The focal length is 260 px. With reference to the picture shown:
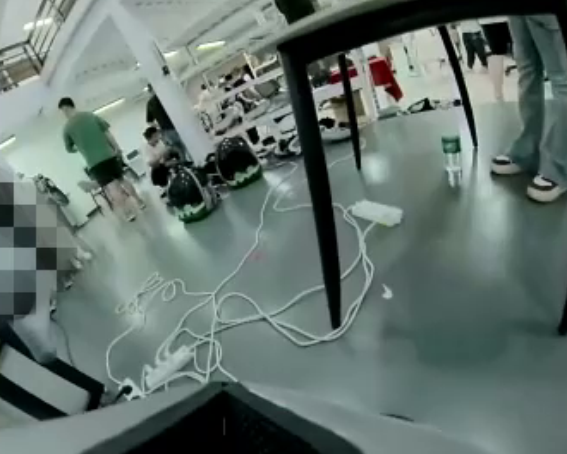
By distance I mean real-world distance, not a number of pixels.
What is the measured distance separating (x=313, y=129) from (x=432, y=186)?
98.3 centimetres

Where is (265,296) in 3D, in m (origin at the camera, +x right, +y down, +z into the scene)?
(-0.066, 0.272, 0.992)

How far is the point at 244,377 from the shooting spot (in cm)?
70.8

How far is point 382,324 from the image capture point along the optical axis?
731 mm

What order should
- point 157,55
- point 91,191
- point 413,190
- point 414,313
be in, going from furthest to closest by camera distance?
point 91,191
point 157,55
point 413,190
point 414,313

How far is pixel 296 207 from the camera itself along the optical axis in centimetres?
153.2

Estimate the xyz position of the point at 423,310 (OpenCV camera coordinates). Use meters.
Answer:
(0.419, 0.233, 0.723)

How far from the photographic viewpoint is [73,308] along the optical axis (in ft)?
4.84

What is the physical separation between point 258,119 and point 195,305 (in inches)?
94.86

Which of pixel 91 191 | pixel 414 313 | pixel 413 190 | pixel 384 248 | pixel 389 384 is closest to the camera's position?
pixel 389 384

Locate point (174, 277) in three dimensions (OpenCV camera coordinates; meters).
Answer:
(-0.616, 0.286, 1.360)

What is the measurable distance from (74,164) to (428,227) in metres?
6.37

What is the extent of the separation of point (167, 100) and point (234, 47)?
3.455ft

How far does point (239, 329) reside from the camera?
34.97 inches

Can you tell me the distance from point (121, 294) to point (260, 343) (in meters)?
1.14

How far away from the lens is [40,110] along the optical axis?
3.67 metres

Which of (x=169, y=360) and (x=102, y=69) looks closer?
(x=169, y=360)

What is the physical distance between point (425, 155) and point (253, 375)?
5.001 ft

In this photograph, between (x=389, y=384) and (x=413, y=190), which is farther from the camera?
(x=413, y=190)

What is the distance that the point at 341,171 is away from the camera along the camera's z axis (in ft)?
5.71

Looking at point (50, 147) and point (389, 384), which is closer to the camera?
point (389, 384)

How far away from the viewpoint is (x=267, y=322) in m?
0.88

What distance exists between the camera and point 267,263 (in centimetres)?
117.9
